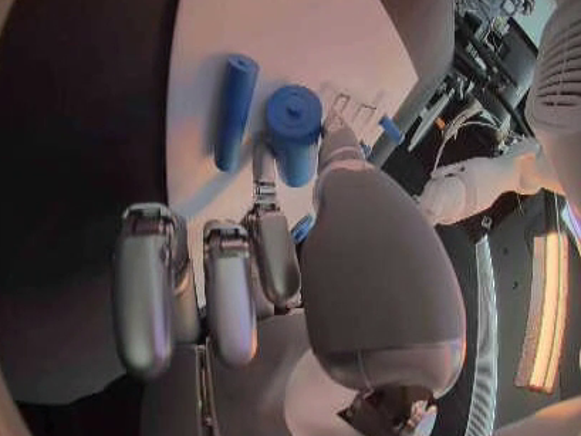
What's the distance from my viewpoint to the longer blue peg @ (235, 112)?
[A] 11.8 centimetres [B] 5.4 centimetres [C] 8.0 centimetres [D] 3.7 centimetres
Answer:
[C]
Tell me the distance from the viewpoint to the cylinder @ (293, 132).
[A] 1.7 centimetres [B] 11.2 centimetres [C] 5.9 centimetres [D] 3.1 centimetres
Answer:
[B]
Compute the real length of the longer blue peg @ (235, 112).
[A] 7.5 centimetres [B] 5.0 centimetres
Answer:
[B]
